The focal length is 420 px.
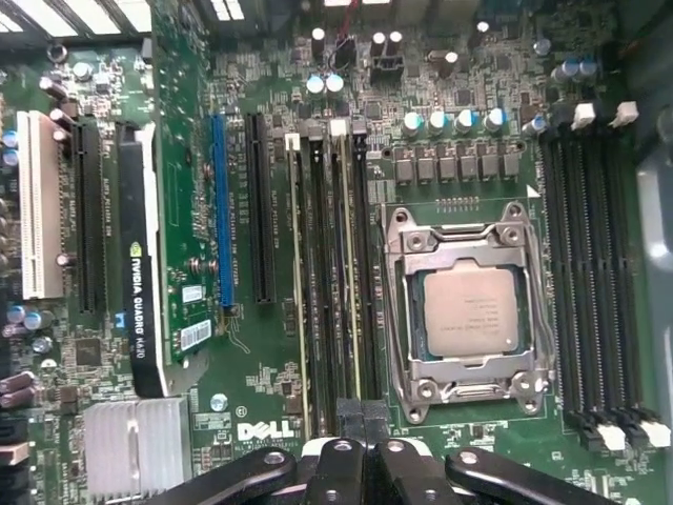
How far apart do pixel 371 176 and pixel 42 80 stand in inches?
6.31

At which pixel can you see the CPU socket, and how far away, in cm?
[471,305], 19.5 cm

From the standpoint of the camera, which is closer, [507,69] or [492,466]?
[492,466]

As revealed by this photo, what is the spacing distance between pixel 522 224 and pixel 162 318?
163 mm

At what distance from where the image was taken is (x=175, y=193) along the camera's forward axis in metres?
0.141

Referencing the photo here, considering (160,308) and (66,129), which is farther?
(66,129)

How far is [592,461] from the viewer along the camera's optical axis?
199 millimetres

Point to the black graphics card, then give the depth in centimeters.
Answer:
[142,262], 13.1 centimeters

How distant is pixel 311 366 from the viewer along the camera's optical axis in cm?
19.6

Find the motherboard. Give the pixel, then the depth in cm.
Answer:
(264, 396), 19.9 cm

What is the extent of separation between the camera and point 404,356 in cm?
19.8

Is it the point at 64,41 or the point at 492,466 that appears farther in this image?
the point at 64,41

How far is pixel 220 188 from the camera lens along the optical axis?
0.194m

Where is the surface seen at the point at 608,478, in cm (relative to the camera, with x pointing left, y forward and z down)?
(-13.2, 19.9, 10.6)

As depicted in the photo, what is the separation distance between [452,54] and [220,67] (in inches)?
4.44

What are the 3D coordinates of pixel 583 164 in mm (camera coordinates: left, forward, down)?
(-123, 205, -47)

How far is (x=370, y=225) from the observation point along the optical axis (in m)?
0.203

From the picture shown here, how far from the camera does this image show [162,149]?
0.439 feet

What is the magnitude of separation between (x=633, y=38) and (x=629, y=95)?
0.084 ft

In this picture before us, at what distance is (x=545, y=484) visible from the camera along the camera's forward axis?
0.090 metres
